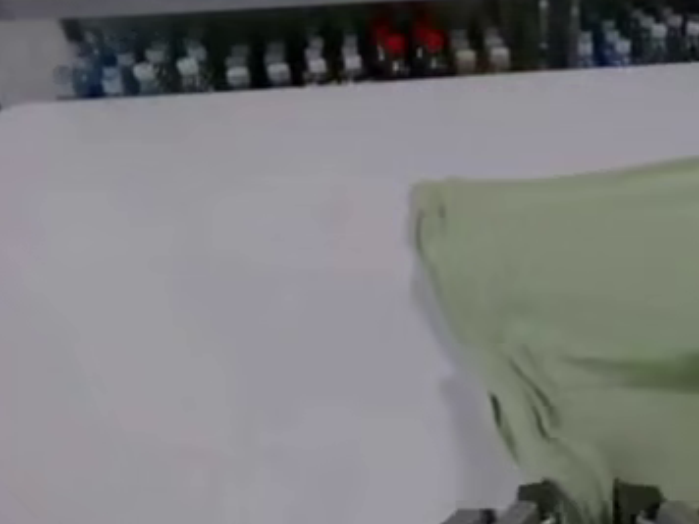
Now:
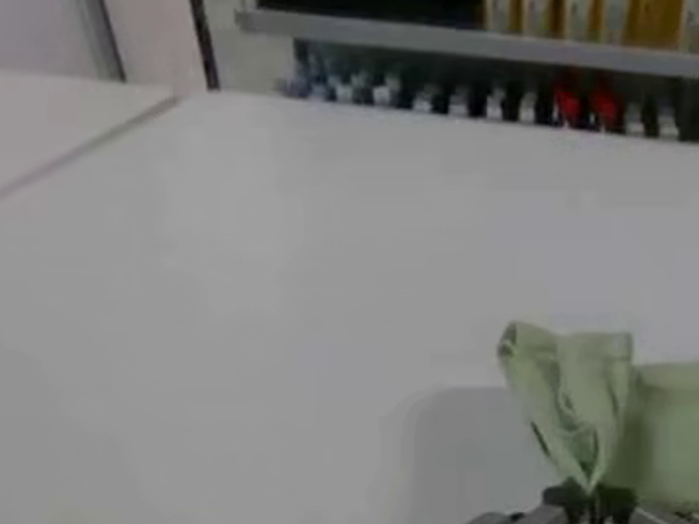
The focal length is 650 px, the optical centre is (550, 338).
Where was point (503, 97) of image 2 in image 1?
[322, 46]
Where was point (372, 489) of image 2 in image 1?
[355, 460]
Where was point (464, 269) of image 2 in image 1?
[363, 243]
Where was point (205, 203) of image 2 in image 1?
[70, 234]
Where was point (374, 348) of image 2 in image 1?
[307, 337]
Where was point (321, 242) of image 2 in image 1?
[212, 248]
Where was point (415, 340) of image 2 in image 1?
[343, 320]
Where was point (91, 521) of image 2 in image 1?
out of view
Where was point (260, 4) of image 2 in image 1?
out of view
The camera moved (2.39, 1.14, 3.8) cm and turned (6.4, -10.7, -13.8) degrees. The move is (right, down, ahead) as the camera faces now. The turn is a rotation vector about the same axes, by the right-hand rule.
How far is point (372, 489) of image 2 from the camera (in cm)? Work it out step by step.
Match in image 1: (355, 460)
Lens distortion: small
With the camera's turn undone = (355, 460) rotated by (-6.4, 10.7, 13.8) degrees = (446, 494)
Parallax in x = 446 − 372 = 74 px
Pixels from centre = 446 − 550 = -104 px
Depth = (focal length × move right − pixels from centre × move ahead) / parallax = (650 × 2.39 − (-104) × 3.8) / 74 = (1553.5 − (-395.2)) / 74 = 1948.7 / 74 = 26.3 cm
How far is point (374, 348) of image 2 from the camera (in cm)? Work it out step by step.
Match in image 1: (307, 337)
Lens distortion: small
With the camera's turn undone = (307, 337) rotated by (-6.4, 10.7, 13.8) degrees = (435, 366)
Parallax in x = 435 − 374 = 61 px
Pixels from centre = 435 − 550 = -115 px
Depth = (focal length × move right − pixels from centre × move ahead) / parallax = (650 × 2.39 − (-115) × 3.8) / 61 = (1553.5 − (-437)) / 61 = 1990.5 / 61 = 32.6 cm
